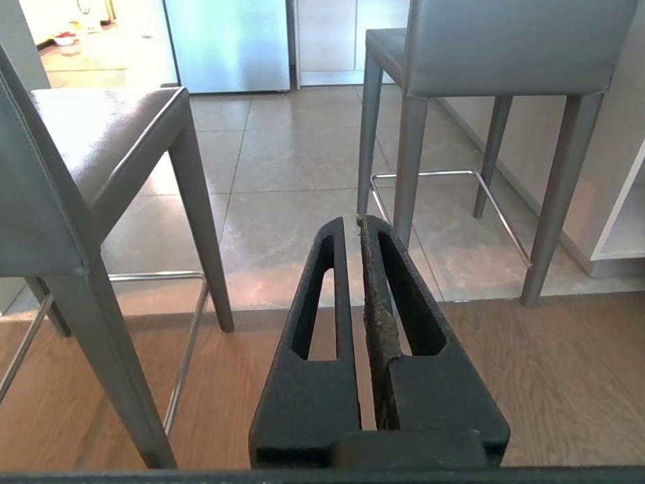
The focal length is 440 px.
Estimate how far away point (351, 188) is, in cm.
155.9
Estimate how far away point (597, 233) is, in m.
1.02
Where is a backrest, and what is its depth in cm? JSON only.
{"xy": [492, 48], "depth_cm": 71.9}
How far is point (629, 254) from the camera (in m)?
1.04
